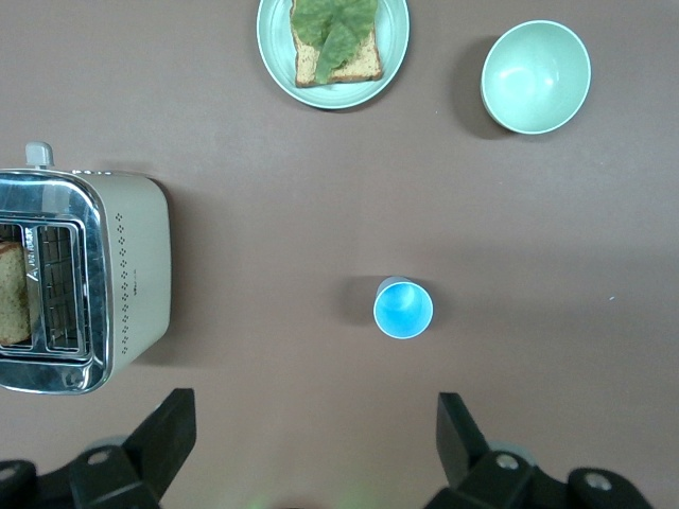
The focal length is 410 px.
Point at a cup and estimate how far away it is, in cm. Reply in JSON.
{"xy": [404, 306], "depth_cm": 60.1}
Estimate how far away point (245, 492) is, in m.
0.682
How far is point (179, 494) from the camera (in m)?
0.685
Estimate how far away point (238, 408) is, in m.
0.656
